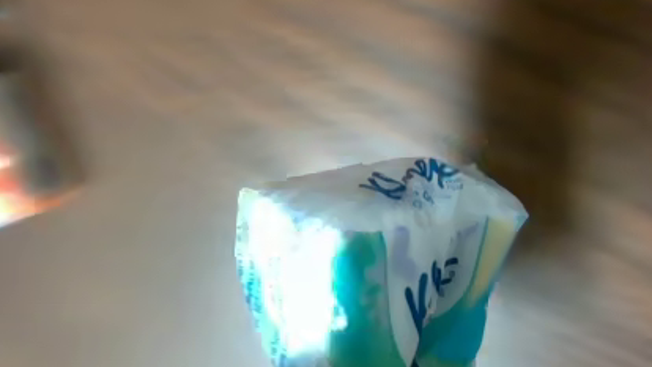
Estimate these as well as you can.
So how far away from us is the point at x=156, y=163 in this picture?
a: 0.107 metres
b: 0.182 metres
b: 0.182 metres
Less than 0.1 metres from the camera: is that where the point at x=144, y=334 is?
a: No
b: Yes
a: No
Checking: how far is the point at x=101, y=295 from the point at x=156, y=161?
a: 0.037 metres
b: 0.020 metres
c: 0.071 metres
c: 0.071 metres
